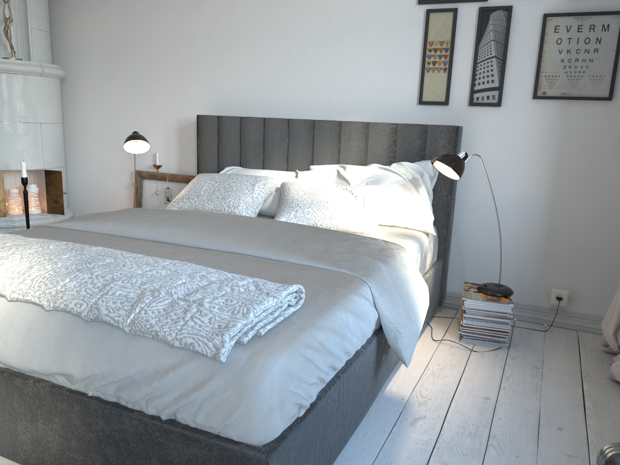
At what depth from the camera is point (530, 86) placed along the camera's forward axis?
280 cm

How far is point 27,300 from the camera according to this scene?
4.75ft

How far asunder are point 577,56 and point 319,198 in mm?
1474

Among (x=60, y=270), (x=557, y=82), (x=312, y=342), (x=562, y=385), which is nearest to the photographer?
(x=312, y=342)

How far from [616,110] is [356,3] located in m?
1.51

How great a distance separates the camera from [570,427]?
195cm

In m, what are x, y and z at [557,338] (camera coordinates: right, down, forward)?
(1.28, 0.49, 2.77)

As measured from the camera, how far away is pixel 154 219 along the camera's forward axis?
228 centimetres

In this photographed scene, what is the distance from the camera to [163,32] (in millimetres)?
3663

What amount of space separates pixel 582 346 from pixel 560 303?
0.94ft

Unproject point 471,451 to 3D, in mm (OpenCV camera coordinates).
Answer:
(536, 692, 1777)

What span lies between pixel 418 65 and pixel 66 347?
241 centimetres

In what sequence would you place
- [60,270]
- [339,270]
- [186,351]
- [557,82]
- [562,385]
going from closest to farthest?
[186,351] < [60,270] < [339,270] < [562,385] < [557,82]

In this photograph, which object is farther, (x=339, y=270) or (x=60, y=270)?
(x=339, y=270)

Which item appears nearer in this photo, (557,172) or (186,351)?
(186,351)

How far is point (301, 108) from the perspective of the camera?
335cm

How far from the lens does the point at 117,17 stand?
3797 millimetres

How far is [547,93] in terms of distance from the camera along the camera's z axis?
2766 mm

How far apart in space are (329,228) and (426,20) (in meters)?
1.33

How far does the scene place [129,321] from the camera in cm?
131

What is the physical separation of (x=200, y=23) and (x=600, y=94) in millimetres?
2437

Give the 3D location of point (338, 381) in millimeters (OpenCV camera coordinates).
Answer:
(84, 404, 1561)

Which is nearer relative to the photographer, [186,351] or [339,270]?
[186,351]
